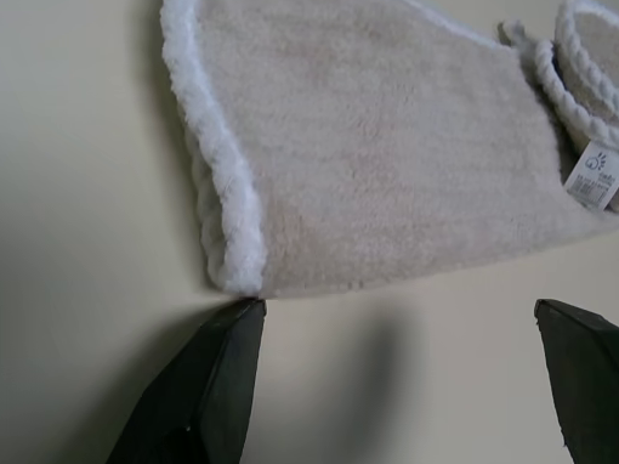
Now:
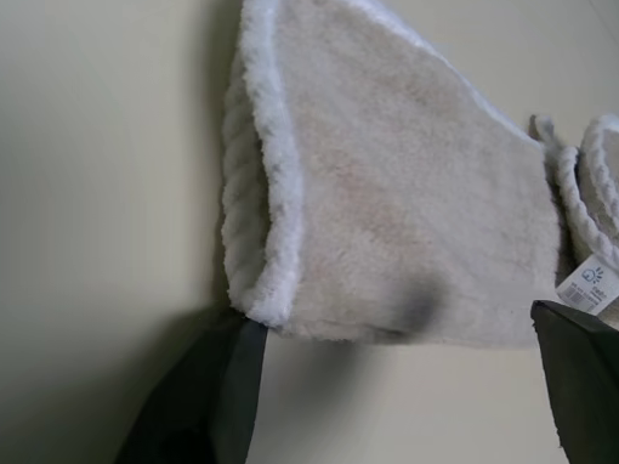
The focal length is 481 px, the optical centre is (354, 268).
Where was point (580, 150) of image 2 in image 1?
[555, 41]
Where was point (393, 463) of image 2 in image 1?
[432, 378]
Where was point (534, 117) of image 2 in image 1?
[502, 24]
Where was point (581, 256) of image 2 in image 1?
[581, 147]
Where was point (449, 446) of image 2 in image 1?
[486, 354]
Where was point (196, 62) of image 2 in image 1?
[141, 54]
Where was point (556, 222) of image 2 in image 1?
[547, 121]
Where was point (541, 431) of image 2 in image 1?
hidden
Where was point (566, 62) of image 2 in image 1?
out of view
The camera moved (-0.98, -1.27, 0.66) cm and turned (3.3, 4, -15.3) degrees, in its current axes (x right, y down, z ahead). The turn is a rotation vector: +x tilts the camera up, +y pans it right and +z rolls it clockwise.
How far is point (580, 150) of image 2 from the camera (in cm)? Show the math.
Same point in image 1: (555, 41)
Lens distortion: small
Without the rotation = (555, 41) rotated by (-3.3, -4, 15.3) degrees = (559, 133)
Parallax in x = 559 - 580 = -21 px
Pixels from centre = 559 - 354 = 205 px
Depth = (focal length * move right - pixels from centre * move ahead) / parallax = (481 * (-0.98) - 205 * 0.66) / (-21) = (-471.38 - 135.3) / (-21) = -606.68 / (-21) = 28.9 cm
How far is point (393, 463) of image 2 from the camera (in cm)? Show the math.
Same point in image 1: (432, 378)
Lens distortion: small
Without the rotation = (432, 378) rotated by (-3.3, -4, 15.3) degrees = (364, 419)
Parallax in y = 419 - 463 = -44 px
Pixels from centre = 419 - 268 = 151 px
Depth = (focal length * move down - pixels from centre * move ahead) / parallax = (481 * (-1.27) - 151 * 0.66) / (-44) = (-610.87 - 99.66) / (-44) = -710.53 / (-44) = 16.1 cm
